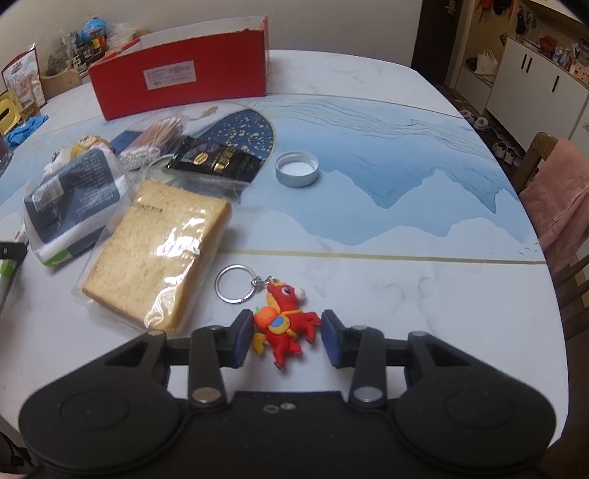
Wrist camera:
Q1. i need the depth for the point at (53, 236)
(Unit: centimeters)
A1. The camera is 18.1 centimeters from the point at (53, 236).

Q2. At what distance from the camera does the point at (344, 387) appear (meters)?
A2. About 0.149 meters from the camera.

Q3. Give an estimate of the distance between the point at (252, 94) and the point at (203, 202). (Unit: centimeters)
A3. Roughly 26.4 centimeters.

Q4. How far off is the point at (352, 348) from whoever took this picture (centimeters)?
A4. 9.7 centimeters, roughly.

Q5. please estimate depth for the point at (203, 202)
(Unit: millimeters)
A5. About 187 millimeters from the camera.

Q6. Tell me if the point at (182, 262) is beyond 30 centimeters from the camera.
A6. no

